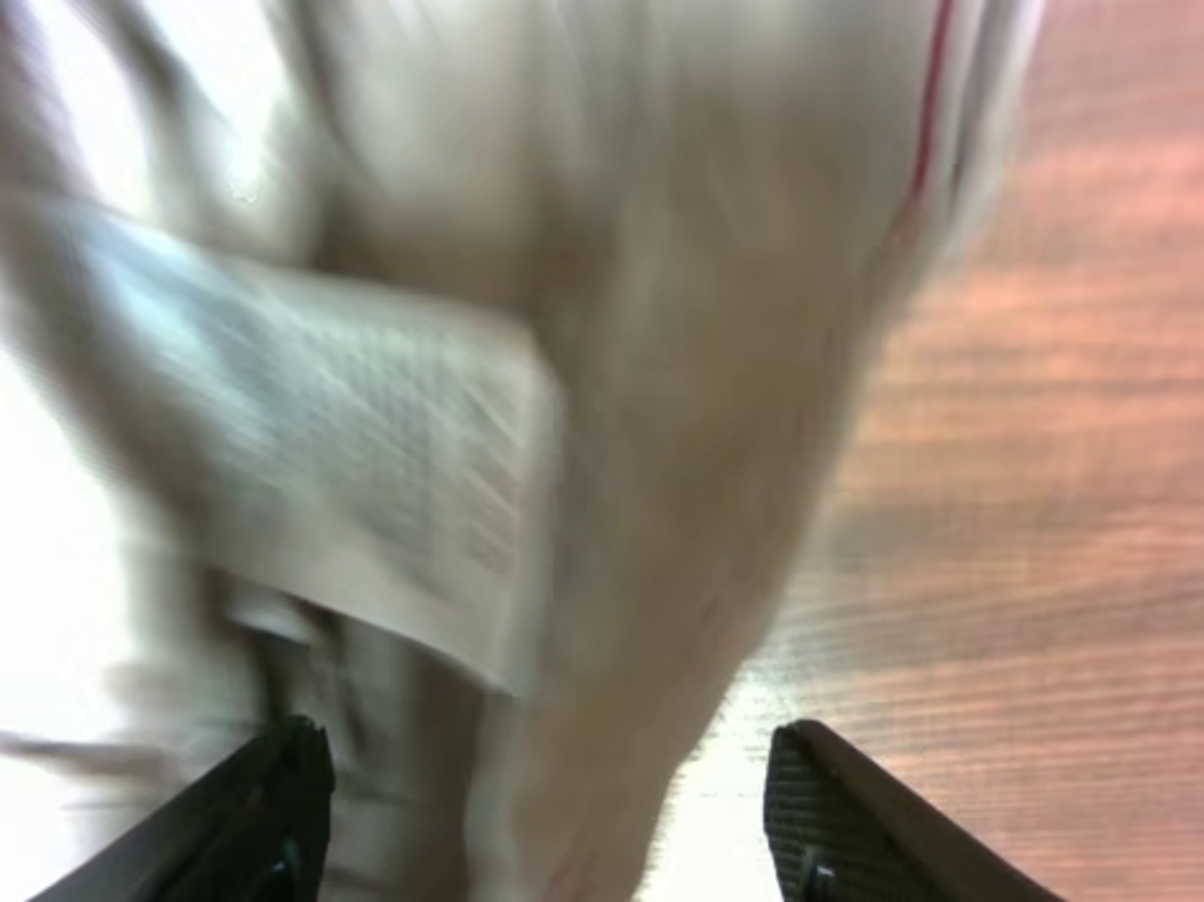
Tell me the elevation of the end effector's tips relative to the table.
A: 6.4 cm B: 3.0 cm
A
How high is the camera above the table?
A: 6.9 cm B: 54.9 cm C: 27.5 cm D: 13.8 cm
D
